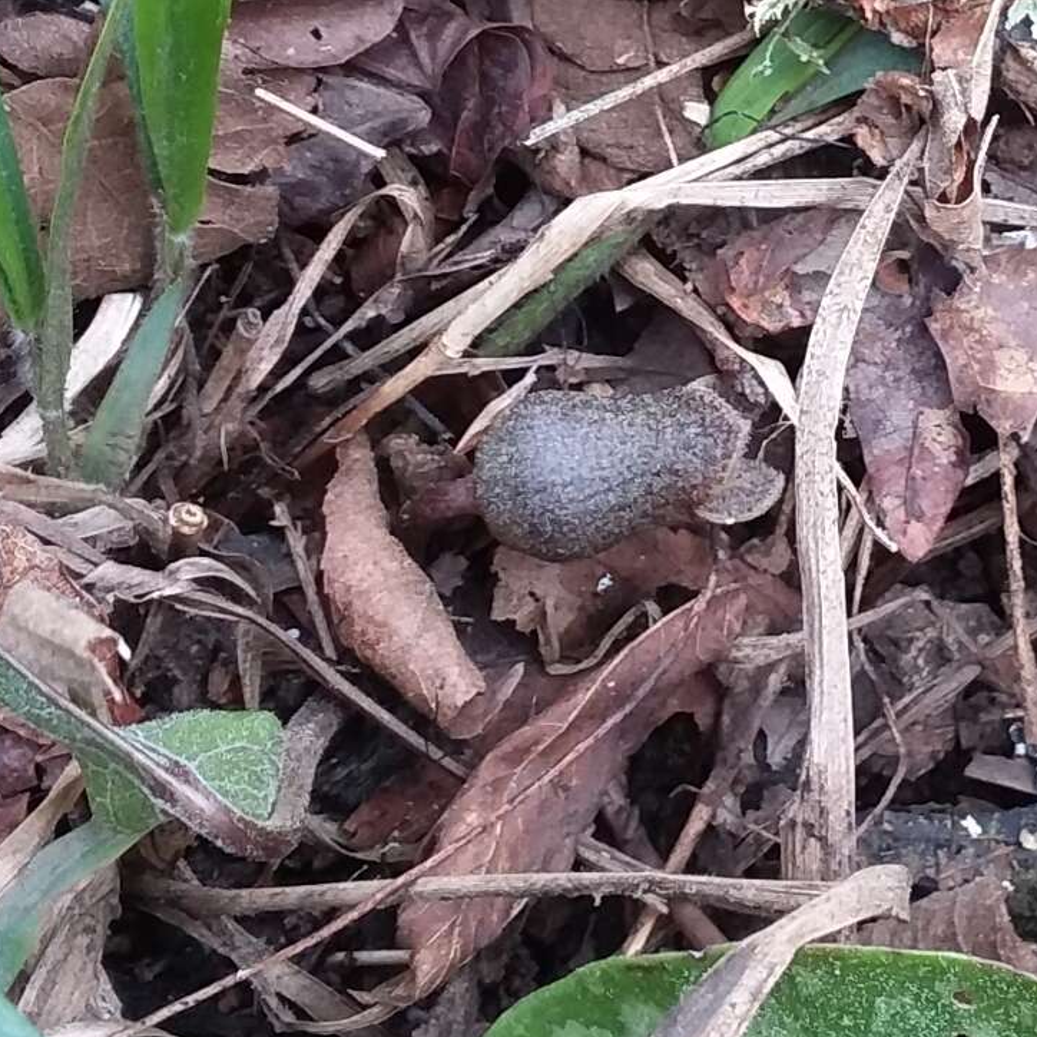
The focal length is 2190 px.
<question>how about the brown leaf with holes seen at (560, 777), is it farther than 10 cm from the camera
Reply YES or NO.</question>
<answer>YES</answer>
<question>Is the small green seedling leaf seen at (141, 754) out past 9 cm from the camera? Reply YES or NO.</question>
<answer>YES</answer>
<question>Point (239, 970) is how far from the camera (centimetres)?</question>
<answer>About 18.0 cm.</answer>
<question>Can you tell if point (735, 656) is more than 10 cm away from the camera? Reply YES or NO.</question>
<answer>YES</answer>
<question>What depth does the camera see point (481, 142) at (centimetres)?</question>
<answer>I'd estimate 20.0 cm.</answer>
